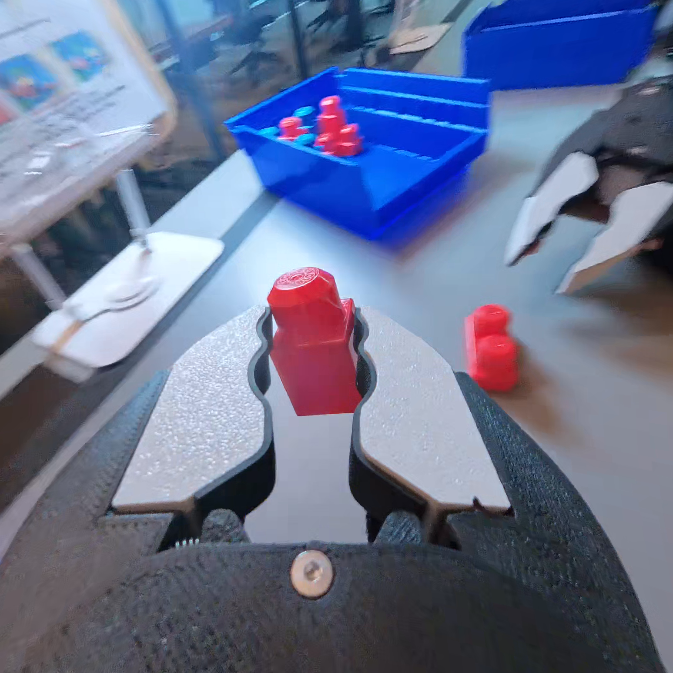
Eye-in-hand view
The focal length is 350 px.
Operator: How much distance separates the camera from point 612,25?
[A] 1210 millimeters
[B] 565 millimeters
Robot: [B]
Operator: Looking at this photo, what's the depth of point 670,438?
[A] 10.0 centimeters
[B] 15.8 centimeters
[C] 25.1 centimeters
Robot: [C]
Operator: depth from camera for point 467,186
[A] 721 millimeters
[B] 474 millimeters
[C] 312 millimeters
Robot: [B]
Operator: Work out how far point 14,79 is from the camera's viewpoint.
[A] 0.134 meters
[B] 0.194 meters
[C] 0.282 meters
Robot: [C]
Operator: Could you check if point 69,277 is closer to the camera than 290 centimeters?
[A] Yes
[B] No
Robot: [A]
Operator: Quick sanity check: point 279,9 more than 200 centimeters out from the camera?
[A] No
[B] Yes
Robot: [B]
